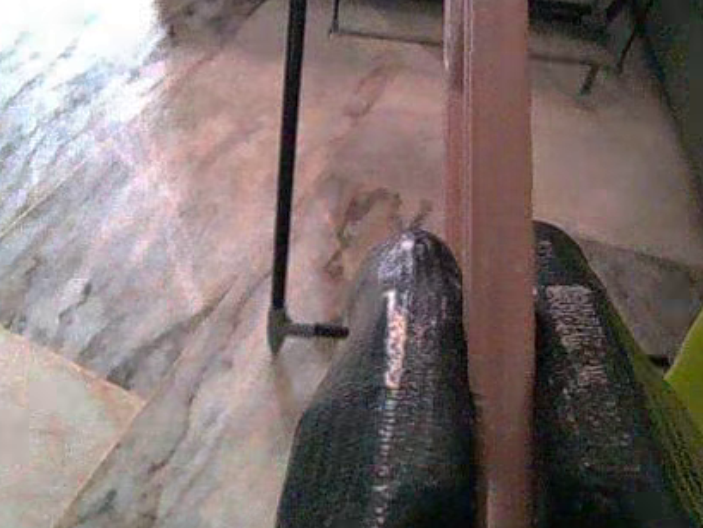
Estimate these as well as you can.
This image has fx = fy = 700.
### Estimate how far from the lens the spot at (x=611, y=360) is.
0.061 metres.

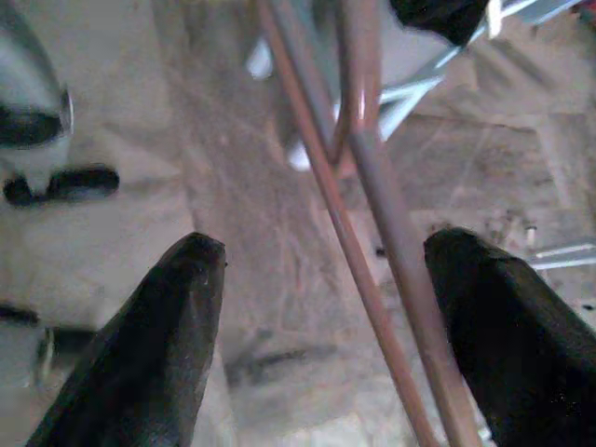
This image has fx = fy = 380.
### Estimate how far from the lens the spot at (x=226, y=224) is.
0.829 metres.

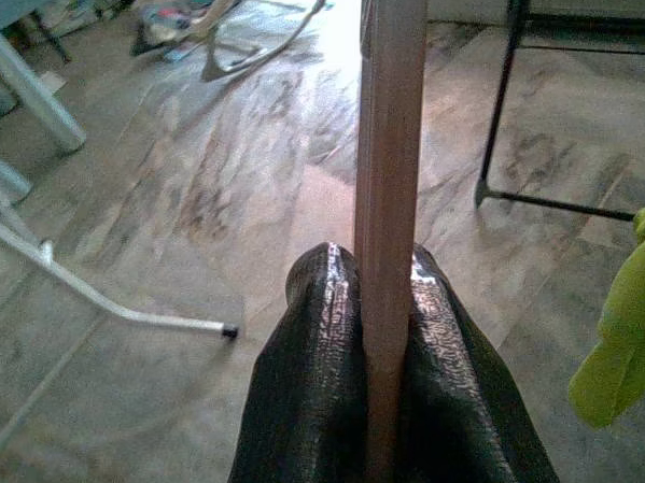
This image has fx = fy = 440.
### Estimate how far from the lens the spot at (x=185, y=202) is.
1.107 metres.

